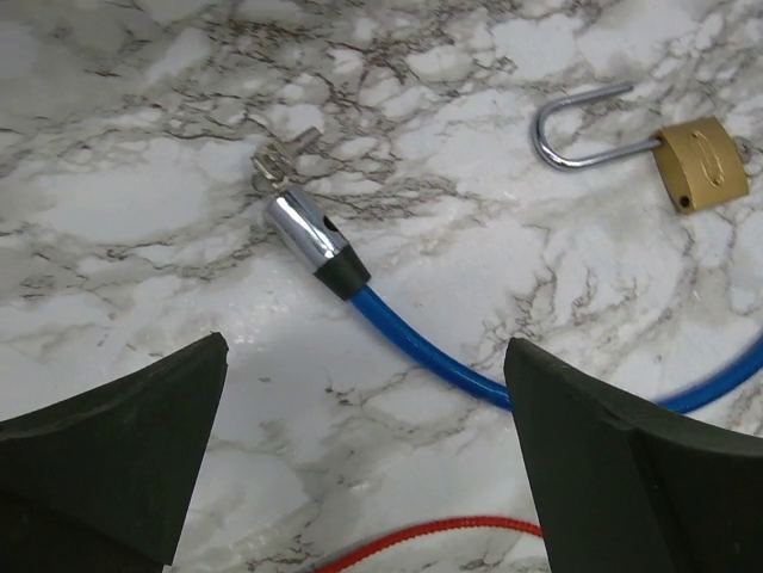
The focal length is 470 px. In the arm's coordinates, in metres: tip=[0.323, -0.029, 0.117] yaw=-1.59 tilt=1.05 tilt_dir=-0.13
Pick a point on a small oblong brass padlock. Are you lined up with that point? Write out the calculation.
Small oblong brass padlock: at (698, 160)
Where the gripper would land if lowered vertically: (336, 358)
Gap right in the image ≈ 0.219 m
Gap up in the image ≈ 0.122 m
Image right, in the arm's axes = (cos(yaw), sin(yaw)) = (cos(-1.59), sin(-1.59)) = (-0.019, -1.000)
Image up, in the arm's axes = (-sin(yaw), cos(yaw)) = (1.000, -0.019)
Move = gap right · image right + gap up · image up = 0.219 · (-0.019, -1.000) + 0.122 · (1.000, -0.019) = (0.118, -0.221) m
Target = tip + move = (0.323, -0.029) + (0.118, -0.221) = (0.441, -0.250) m
Distance to move = √(0.118² + (-0.221)²) = 0.251 m
Lined up (within 0.02 m)? 0.251 ≥ 0.02, so no
